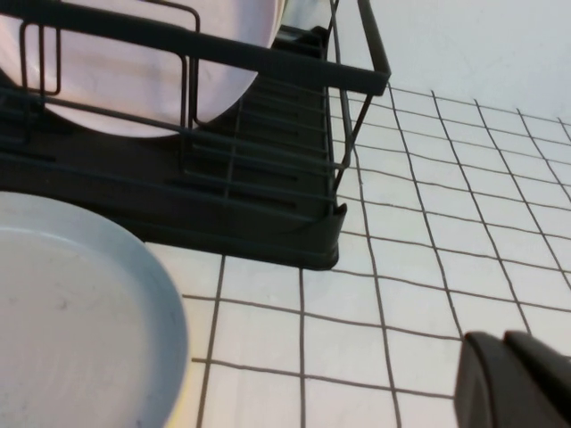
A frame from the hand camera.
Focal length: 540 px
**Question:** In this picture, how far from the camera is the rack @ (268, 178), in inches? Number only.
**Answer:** 14.2

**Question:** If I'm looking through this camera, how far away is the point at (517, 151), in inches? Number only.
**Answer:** 19.6

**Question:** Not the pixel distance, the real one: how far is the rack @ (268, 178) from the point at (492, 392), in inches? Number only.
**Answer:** 11.1

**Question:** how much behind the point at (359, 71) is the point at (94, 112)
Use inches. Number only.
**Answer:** 1.9

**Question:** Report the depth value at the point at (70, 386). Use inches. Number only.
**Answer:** 9.5

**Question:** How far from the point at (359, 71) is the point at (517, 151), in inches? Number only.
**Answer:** 11.6

